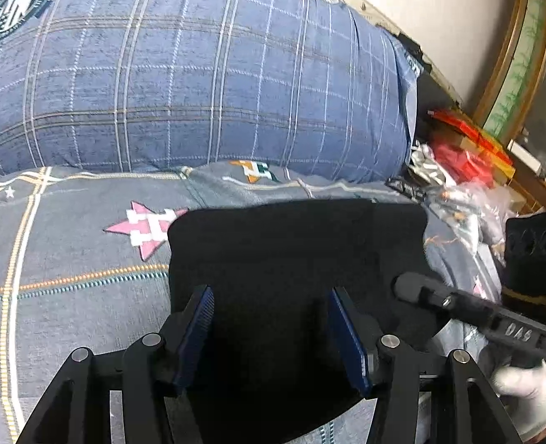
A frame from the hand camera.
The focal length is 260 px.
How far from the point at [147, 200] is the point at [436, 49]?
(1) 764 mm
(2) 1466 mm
(2)
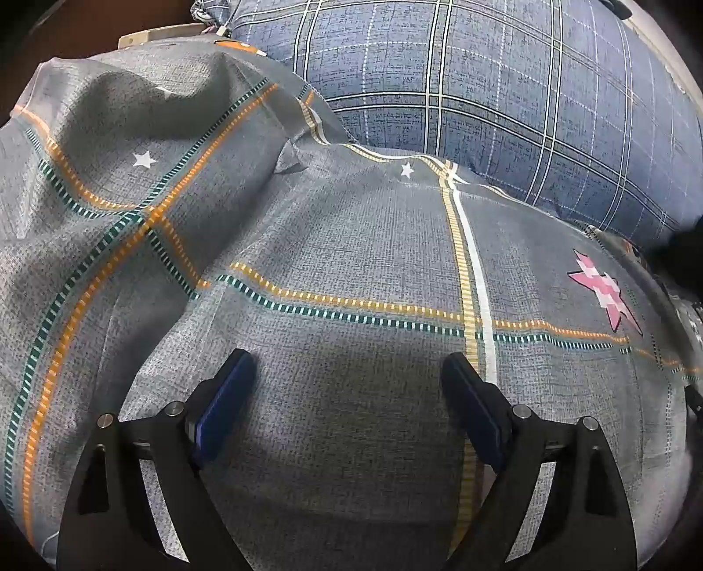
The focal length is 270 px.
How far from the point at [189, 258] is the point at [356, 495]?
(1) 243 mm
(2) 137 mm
(2)
